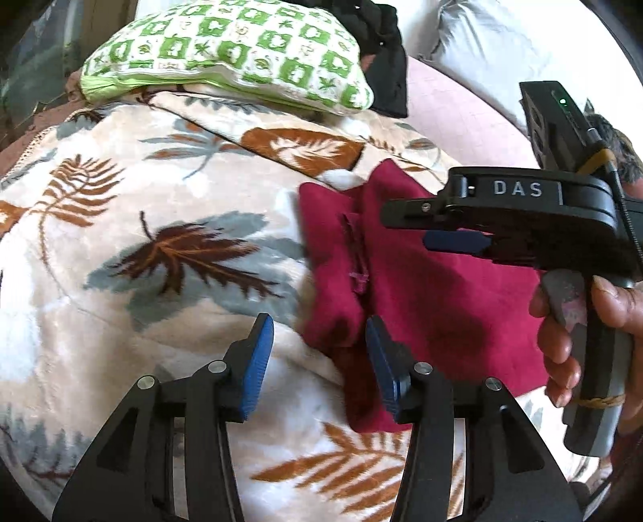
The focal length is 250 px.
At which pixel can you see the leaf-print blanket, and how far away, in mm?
[133, 224], 156 mm

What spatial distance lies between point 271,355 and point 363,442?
0.081 meters

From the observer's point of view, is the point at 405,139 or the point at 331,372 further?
the point at 405,139

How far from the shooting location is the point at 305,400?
129 mm

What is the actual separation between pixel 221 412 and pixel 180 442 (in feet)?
0.225

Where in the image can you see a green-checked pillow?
(225,56)

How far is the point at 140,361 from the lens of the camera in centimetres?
10.5

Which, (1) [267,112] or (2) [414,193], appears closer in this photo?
(2) [414,193]

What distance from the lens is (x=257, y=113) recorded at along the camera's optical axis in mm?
288

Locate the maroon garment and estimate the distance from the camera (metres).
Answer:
(422, 289), 0.165 metres

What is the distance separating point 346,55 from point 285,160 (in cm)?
20.2

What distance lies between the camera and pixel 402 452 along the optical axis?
124mm

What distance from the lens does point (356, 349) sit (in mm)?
143

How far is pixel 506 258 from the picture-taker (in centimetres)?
14.9

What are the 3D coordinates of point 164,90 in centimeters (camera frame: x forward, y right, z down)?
(26.3, -24.2, -27.2)

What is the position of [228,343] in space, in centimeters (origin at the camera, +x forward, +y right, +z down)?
(13.0, -5.1, 4.6)

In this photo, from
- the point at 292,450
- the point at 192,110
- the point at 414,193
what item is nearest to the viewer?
the point at 292,450

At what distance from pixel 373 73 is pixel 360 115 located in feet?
0.351

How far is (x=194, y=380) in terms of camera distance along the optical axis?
6.8 centimetres

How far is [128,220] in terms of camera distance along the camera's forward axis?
15.7 centimetres
